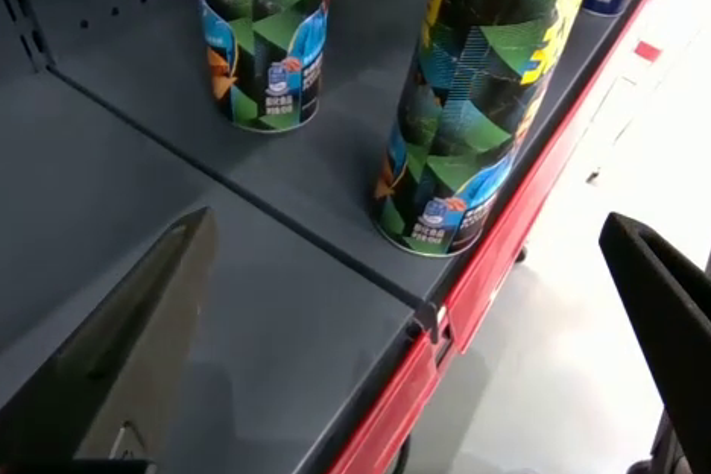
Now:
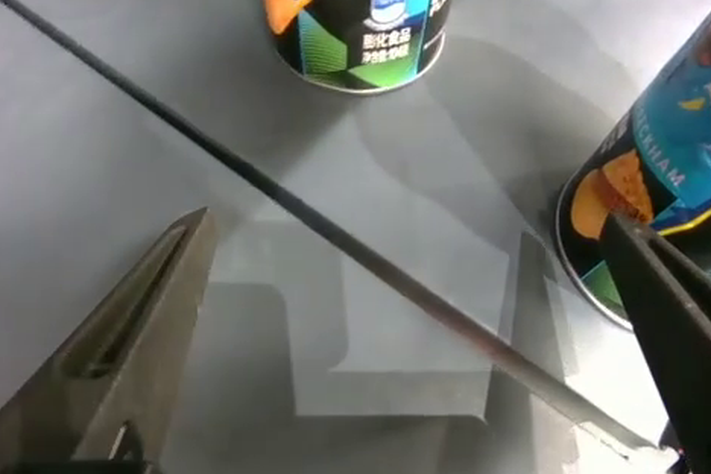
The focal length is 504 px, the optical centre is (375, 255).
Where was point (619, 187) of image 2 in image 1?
[384, 169]
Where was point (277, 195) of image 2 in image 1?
[224, 182]
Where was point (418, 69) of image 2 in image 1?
[300, 120]
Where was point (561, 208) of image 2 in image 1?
[371, 190]
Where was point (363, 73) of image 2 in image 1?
[267, 120]
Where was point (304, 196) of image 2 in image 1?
[234, 182]
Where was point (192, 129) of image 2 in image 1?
[171, 148]
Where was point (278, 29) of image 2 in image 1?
[219, 96]
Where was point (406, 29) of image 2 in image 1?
[289, 96]
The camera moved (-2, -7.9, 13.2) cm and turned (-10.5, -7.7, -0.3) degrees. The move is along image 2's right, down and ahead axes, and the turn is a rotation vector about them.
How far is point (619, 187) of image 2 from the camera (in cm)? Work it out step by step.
Same point in image 1: (384, 169)
Lens distortion: small
Without the rotation = (384, 169) rotated by (10.5, 7.7, 0.3) degrees = (455, 68)
Disparity in x = 455 - 619 = -164 px
Pixels from centre = 455 - 375 = 80 px
Depth = (focal length * move right - pixels from centre * move ahead) / disparity = (504 * (-2) - 80 * 13.2) / (-164) = (-1008 - 1056) / (-164) = -2064 / (-164) = 12.6 cm
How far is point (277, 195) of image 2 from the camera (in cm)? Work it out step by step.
Same point in image 1: (224, 182)
Lens distortion: small
Without the rotation = (224, 182) rotated by (10.5, 7.7, 0.3) degrees = (291, 87)
Disparity in y = 87 - 195 = -108 px
Pixels from centre = 87 - 255 = -168 px
Depth = (focal length * move down - pixels from centre * move ahead) / disparity = (504 * (-7.9) - (-168) * 13.2) / (-108) = (-3981.6 - (-2217.6)) / (-108) = -1764 / (-108) = 16.3 cm
